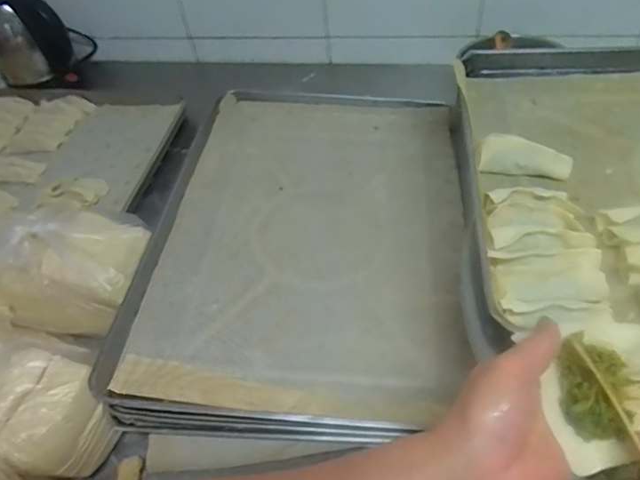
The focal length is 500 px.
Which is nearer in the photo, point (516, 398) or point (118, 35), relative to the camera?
point (516, 398)

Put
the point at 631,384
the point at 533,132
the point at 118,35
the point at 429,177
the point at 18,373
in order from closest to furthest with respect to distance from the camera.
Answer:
the point at 631,384
the point at 18,373
the point at 533,132
the point at 429,177
the point at 118,35

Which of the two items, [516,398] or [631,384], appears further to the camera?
[631,384]

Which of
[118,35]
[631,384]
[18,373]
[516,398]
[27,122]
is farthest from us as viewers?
[118,35]

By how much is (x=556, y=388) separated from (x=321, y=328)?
30.5 cm

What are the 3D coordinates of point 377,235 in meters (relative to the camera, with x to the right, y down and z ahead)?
(0.079, -0.007, 0.690)

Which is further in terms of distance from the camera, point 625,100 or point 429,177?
point 429,177

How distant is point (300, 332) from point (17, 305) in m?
0.359

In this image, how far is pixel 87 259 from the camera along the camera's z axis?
583 millimetres

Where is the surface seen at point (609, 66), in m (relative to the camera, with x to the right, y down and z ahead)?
(0.383, -0.230, 0.652)

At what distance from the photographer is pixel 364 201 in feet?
2.408

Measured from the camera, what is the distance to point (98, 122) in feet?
3.126

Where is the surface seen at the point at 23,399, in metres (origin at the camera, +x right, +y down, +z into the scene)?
(-0.283, 0.152, 0.488)

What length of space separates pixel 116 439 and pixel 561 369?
1.523ft

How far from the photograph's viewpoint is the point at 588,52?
65.3 centimetres

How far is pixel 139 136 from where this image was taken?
915mm

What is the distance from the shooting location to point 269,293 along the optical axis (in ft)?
2.018

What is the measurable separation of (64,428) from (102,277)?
0.535 feet

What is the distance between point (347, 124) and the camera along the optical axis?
0.839 metres

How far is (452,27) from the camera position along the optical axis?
100.5cm

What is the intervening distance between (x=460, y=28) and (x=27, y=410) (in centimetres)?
96.2

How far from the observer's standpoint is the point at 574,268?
44.0 cm

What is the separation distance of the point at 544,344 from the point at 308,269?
1.222 feet
